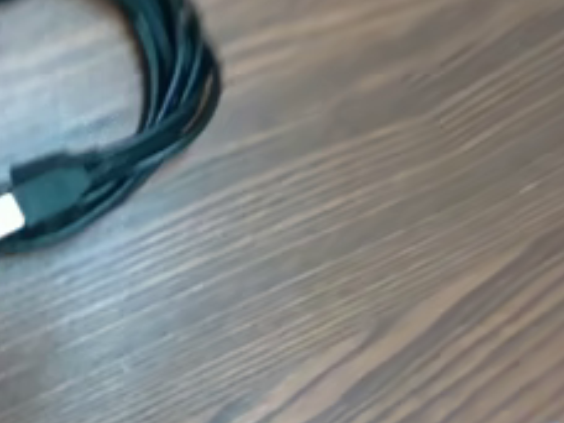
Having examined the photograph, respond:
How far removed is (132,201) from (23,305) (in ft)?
0.197

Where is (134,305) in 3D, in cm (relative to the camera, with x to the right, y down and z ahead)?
(-5.9, 3.7, 31.6)

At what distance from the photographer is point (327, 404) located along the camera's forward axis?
1.113ft

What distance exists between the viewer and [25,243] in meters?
0.290

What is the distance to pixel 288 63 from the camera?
35.2 centimetres

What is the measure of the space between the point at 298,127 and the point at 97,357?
5.05 inches

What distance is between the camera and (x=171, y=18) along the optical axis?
1.062 feet

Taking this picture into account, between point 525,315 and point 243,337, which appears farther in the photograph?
point 525,315

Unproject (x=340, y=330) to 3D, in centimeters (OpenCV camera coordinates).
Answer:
(2.2, 4.9, 34.5)

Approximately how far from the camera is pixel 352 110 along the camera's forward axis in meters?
0.360

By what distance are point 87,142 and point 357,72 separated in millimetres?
123

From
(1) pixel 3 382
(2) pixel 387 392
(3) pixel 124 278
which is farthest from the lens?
(2) pixel 387 392

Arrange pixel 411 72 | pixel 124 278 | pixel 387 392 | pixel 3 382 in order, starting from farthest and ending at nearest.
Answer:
pixel 411 72 → pixel 387 392 → pixel 124 278 → pixel 3 382

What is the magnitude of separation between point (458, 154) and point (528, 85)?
0.050m

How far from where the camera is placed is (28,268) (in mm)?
303

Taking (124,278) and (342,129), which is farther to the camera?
(342,129)

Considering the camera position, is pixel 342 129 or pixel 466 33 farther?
pixel 466 33

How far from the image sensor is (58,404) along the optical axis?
0.987ft

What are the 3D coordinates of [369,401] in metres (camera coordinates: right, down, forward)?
(0.034, 0.079, 0.346)

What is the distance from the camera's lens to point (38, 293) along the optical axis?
303mm

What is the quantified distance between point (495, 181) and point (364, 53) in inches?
3.21

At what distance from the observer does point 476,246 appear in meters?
0.372

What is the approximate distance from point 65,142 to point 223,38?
0.269 ft
